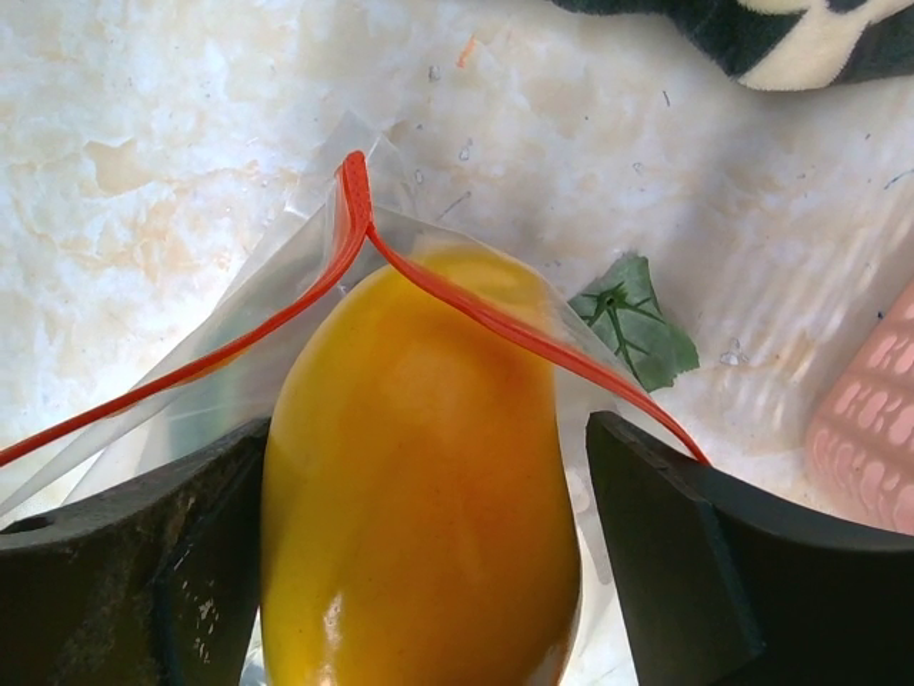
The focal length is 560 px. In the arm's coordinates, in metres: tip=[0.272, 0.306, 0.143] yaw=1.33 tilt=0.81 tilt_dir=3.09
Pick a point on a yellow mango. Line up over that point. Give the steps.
Yellow mango: pixel (420, 560)
Where the gripper would land: (442, 423)
Offset right in the picture ≈ 0.007 m (measured parallel to the ground, though from here the point appears left of the landing spot)
Offset up in the picture ≈ -0.012 m
Picture right, in the arm's axes = (cos(yaw), sin(yaw)) = (cos(1.33), sin(1.33)) = (0.238, 0.971)
Picture up, in the arm's axes = (-sin(yaw), cos(yaw)) = (-0.971, 0.238)
Move = offset right * picture right + offset up * picture up = 0.007 * (0.238, 0.971) + (-0.012) * (-0.971, 0.238) = (0.013, 0.004) m
Goal = tip + move = (0.272, 0.306) + (0.013, 0.004) = (0.285, 0.310) m
Length of the move = sqrt(0.013^2 + 0.004^2) = 0.014 m
Lined up before moving (within 0.02 m)? 0.014 < 0.02, so yes
